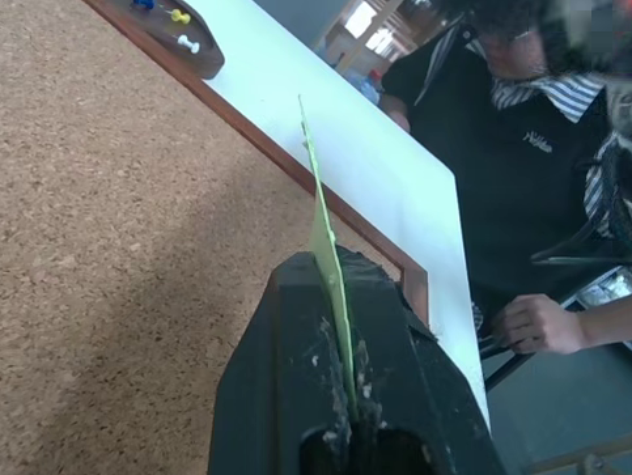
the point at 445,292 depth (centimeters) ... 37
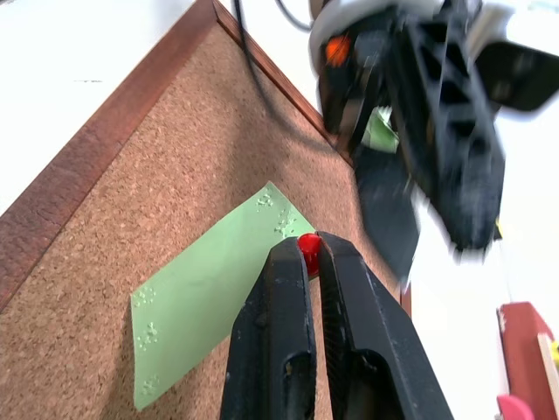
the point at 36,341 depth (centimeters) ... 11
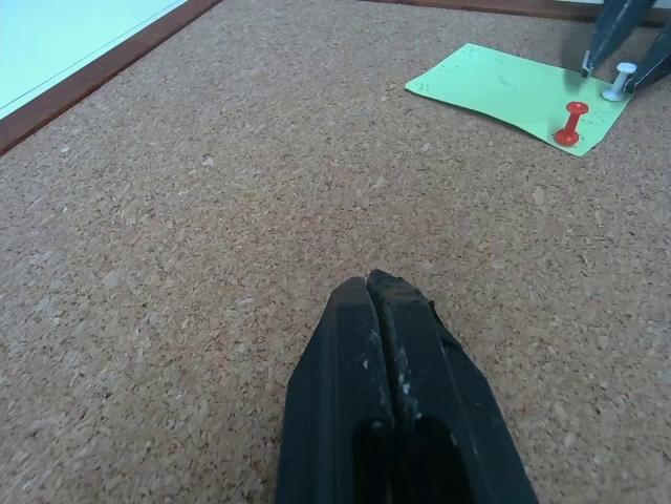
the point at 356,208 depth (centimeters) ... 13
